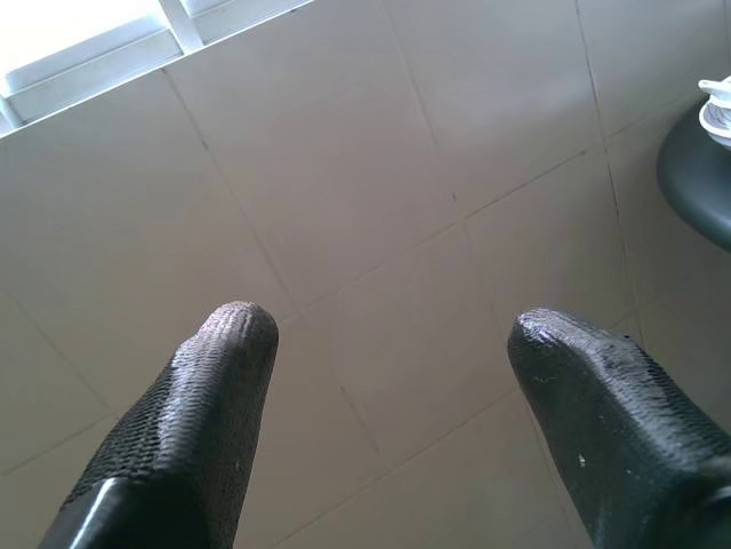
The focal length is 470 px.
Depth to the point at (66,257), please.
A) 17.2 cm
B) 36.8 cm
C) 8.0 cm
B
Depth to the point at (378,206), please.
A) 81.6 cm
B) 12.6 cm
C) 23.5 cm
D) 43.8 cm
D
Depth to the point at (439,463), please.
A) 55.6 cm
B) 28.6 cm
A
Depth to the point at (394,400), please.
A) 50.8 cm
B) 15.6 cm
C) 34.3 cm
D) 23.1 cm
A
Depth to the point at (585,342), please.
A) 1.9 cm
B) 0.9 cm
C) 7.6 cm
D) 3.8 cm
C
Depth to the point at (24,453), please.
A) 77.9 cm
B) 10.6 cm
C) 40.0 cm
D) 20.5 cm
C
